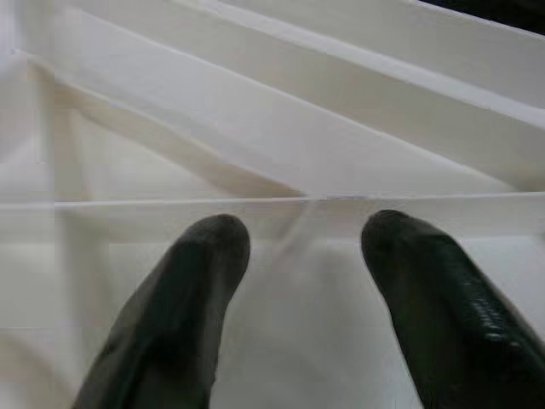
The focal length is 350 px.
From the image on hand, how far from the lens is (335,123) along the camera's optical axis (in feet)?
0.554

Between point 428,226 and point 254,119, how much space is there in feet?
0.366

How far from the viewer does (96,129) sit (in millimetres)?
161

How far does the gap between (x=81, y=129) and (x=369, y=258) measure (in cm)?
14.3

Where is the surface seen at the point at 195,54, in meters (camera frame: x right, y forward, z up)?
(-0.045, 0.191, 0.085)

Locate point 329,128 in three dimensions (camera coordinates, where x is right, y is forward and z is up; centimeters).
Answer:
(2.6, 16.7, 3.8)

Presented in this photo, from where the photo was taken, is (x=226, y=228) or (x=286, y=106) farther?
(x=286, y=106)

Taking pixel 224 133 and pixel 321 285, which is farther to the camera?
pixel 224 133

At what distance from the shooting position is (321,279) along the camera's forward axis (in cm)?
11.2

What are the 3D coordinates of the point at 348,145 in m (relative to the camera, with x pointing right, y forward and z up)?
(0.034, 0.162, 0.029)

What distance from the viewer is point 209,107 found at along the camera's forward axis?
17.6cm

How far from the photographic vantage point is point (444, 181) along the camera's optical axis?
0.154 metres

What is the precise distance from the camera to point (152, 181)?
145mm

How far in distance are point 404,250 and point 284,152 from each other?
3.58 inches

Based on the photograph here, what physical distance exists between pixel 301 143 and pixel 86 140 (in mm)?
99

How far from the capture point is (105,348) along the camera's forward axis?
0.199 feet

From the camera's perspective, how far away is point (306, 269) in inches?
4.48

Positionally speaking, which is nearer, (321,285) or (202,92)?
(321,285)

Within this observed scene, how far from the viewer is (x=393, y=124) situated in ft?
0.541

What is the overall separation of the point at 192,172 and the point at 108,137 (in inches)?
1.81

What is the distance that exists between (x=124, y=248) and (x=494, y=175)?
15.7 cm
